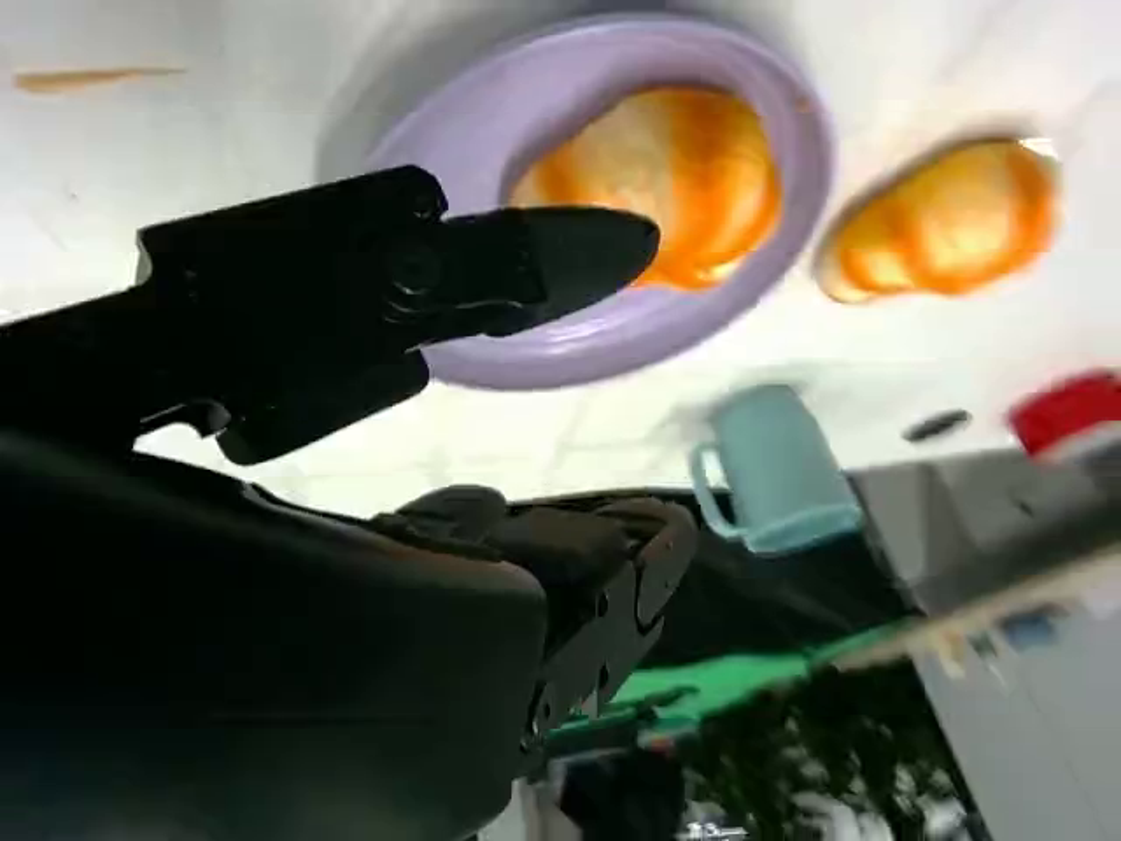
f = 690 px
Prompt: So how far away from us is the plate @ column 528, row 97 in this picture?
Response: Its depth is about 8.8 inches.

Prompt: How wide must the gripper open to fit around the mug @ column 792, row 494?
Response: Just about 3.7 inches.

